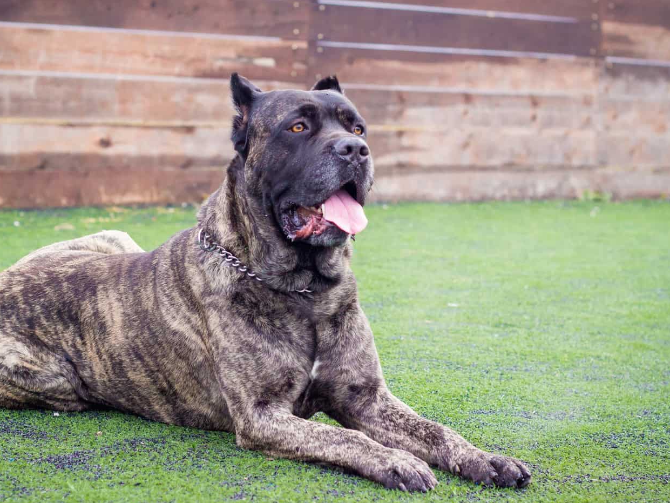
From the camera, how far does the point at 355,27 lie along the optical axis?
9.03m

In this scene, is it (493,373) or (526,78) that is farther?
(526,78)

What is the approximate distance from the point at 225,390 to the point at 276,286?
41 centimetres

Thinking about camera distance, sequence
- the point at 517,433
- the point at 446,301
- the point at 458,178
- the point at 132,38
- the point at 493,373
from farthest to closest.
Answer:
the point at 458,178, the point at 132,38, the point at 446,301, the point at 493,373, the point at 517,433

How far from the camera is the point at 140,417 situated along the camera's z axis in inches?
123

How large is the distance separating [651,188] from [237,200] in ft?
30.0

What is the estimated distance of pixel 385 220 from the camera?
8.26 m

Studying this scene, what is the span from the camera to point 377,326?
4.45 m

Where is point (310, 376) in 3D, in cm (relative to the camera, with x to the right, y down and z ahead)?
(-9, 44, 279)

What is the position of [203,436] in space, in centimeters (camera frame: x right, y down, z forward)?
(-49, 69, 292)

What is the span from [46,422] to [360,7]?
7104 mm

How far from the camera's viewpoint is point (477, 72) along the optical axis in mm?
9645

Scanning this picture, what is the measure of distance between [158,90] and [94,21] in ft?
3.02

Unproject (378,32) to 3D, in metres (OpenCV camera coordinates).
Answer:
(0.50, -2.53, 9.14)

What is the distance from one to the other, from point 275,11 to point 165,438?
6.66 metres

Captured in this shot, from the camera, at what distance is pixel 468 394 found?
11.2 feet

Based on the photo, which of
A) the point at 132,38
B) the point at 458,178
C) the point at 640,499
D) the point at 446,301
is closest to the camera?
the point at 640,499

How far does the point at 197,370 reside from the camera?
9.71ft

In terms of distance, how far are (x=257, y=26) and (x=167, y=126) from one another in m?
1.49

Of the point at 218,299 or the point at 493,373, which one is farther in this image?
the point at 493,373

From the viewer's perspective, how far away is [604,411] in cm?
324

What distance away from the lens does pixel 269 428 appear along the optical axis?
2640 mm

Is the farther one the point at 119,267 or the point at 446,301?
the point at 446,301
